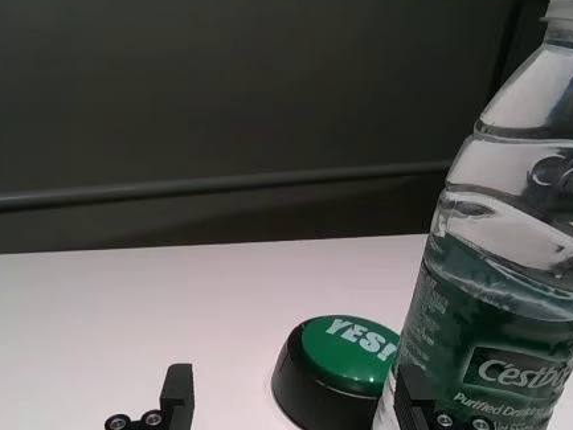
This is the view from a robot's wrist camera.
Operator: depth from camera for the bottle @ [524, 265]
(Unit: millimeters) Roughly is fine.
Robot: 155
Operator: depth from camera for the spot at [62, 49]
(Unit: millimeters) Roughly is fine.
Robot: 698
Operator: depth from camera for the spot at [494, 25]
(Unit: millimeters) Roughly is fine.
Robot: 1038
Operator: depth from camera for the spot at [520, 184]
(Unit: millimeters) Roughly is fine.
Robot: 153
Operator: depth from camera for the spot at [188, 74]
(Unit: millimeters) Roughly is fine.
Robot: 789
Operator: depth from camera for the spot at [532, 331]
(Unit: millimeters) Roughly is fine.
Robot: 161
Operator: In three-dimensional space, how far apart are the bottle @ [524, 265] and the spot at [105, 236] in millimeters? Roughly is fine.
Robot: 782
